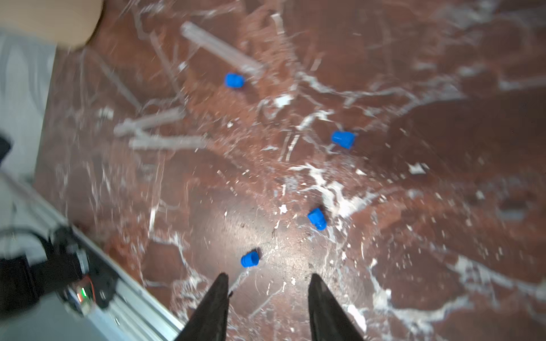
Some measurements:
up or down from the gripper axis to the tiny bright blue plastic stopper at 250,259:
down
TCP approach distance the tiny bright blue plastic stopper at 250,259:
10.6 centimeters
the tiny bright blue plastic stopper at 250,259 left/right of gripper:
left
